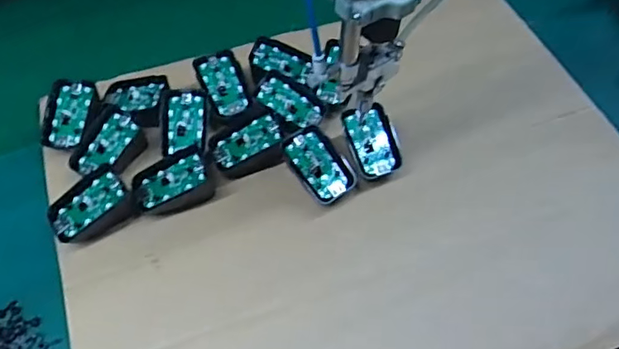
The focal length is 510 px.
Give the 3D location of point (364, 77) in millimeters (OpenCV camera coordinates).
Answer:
(40, -70, 368)

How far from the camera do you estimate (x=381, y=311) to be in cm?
42.9

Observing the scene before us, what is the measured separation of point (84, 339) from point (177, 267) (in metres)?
0.088

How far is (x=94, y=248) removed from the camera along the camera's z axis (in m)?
0.446

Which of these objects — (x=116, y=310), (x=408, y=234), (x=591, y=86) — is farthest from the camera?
(x=591, y=86)

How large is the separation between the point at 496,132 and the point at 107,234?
381 mm

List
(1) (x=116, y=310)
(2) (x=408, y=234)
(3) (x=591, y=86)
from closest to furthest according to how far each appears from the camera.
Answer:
(1) (x=116, y=310)
(2) (x=408, y=234)
(3) (x=591, y=86)

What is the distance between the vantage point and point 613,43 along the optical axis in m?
0.567

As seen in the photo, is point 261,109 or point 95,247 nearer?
point 95,247

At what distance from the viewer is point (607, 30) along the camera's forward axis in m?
0.577

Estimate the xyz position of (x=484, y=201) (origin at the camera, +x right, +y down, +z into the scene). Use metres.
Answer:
(0.167, 0.026, 0.482)

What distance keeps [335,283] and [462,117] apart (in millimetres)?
216

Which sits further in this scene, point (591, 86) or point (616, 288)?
point (591, 86)

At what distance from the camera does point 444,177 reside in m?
0.488

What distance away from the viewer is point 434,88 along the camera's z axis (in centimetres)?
53.5

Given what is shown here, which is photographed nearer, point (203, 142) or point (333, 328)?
point (333, 328)

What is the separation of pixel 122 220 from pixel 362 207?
0.215 meters

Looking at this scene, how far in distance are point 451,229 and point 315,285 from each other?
0.137 meters

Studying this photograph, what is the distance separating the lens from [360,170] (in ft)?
1.539

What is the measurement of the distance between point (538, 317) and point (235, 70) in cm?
35.9

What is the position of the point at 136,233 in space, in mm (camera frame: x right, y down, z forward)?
(-151, 52, 454)

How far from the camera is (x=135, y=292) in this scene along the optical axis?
0.428 meters

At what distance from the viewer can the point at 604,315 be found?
0.411 metres
